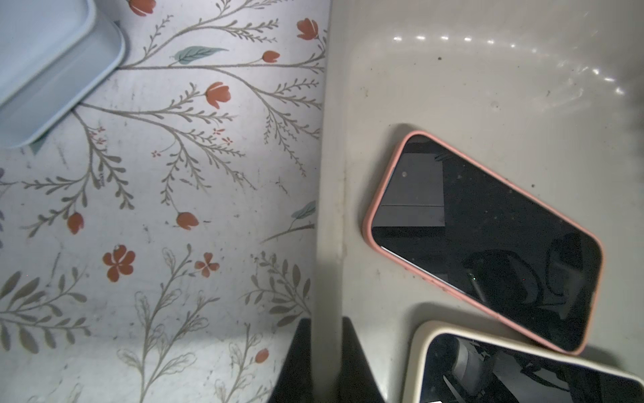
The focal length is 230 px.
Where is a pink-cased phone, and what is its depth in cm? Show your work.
Location: (461, 296)
Edge pixels: (459, 299), (524, 190)
Apparent span = √((524 − 459)² + (299 − 190)²) = 127 px
Actual span ≈ 6.9 cm
Distance from the camera = focal length × actual span / apparent span = 230 × 6.9 / 127 = 12.5 cm
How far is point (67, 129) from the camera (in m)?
0.13
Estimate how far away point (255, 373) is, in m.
0.12
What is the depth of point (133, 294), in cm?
12.1
